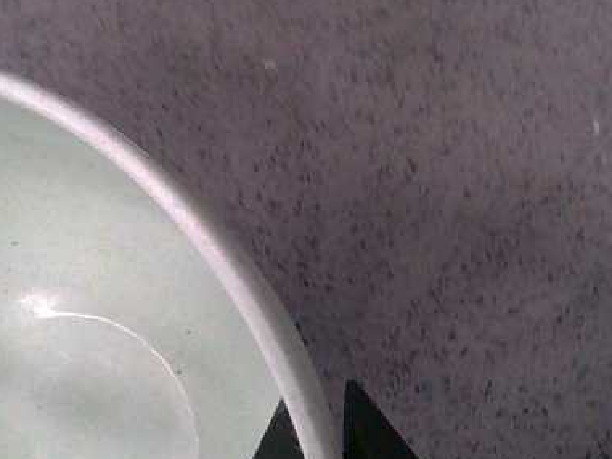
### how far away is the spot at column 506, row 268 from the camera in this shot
0.212 m.

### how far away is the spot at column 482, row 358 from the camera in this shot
0.202 m.

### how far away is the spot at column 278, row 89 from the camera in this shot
0.236 m.

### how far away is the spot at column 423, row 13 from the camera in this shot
0.246 m.

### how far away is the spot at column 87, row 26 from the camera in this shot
0.247 m.

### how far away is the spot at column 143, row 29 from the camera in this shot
0.246 m.

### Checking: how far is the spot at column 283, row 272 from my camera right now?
0.212 m.

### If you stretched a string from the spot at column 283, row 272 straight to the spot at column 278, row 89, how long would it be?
0.070 m.

